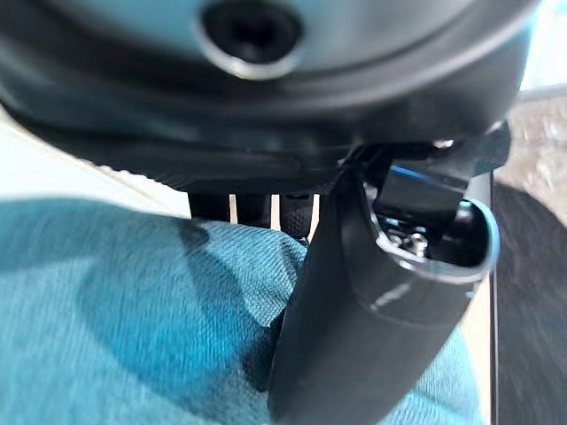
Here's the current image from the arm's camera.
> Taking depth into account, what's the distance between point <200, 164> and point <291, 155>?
0.022m
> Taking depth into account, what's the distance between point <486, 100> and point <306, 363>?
0.070m
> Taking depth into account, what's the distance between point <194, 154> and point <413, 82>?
0.048m
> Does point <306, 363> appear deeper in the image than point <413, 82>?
Yes
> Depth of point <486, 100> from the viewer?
0.048m
